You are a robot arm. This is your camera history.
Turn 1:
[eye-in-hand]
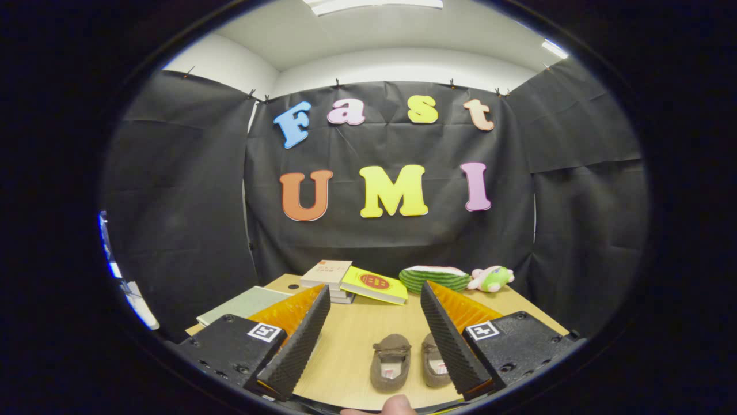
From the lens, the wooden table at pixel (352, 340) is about 43.7 centimetres away.
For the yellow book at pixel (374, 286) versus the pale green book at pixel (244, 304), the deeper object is the yellow book.
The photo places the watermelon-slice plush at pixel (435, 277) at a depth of 67.2 centimetres.
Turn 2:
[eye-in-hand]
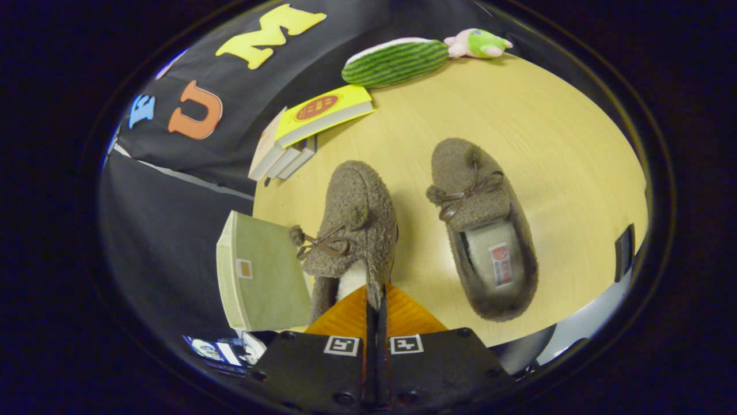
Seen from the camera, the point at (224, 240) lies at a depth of 38.4 centimetres.
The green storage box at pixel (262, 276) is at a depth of 28.8 centimetres.
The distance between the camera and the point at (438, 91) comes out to 31.4 centimetres.
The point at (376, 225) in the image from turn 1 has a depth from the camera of 100.8 centimetres.
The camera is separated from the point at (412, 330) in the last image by 7.9 centimetres.
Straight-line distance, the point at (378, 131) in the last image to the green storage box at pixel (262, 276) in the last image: 41.4 centimetres.
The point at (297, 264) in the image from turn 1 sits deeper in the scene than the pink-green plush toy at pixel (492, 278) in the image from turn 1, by 42.0 centimetres.
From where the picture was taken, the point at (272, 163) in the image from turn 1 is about 104.9 centimetres away.
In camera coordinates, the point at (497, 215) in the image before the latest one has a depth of 95.1 centimetres.
